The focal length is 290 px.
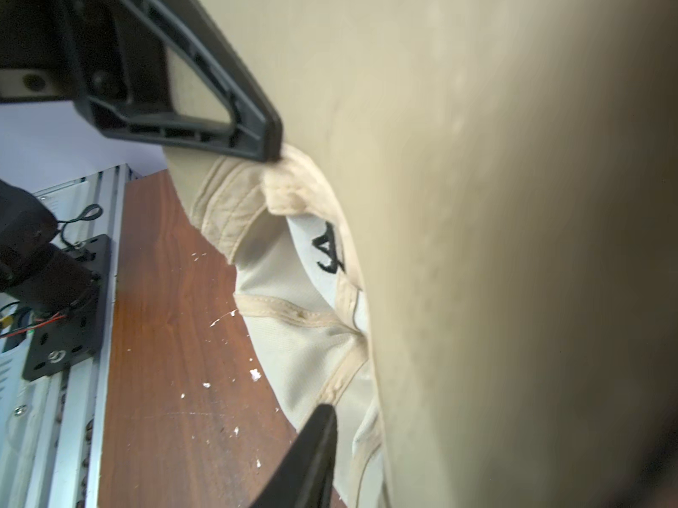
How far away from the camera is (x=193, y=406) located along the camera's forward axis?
0.993ft

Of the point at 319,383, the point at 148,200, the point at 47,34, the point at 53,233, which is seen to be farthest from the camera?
the point at 148,200

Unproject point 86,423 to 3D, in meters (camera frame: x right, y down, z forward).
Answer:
(-0.253, 0.160, 0.319)

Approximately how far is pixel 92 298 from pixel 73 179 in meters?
0.35

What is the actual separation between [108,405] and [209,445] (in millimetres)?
129

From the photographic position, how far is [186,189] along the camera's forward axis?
0.496 ft

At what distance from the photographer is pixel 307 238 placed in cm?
13.9

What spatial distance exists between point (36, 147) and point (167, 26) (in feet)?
2.23

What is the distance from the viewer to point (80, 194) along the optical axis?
595 millimetres

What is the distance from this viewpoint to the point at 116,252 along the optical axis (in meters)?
0.47

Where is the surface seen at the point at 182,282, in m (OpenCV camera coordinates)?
(-0.207, 0.036, 0.411)

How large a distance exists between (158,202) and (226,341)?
0.32 meters

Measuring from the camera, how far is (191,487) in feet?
0.85

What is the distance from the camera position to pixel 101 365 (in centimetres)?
35.4

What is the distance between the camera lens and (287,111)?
9.1 cm

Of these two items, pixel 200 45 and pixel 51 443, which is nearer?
pixel 200 45

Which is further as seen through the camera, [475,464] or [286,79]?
[286,79]

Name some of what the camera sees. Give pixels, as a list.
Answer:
- brim (522,219)
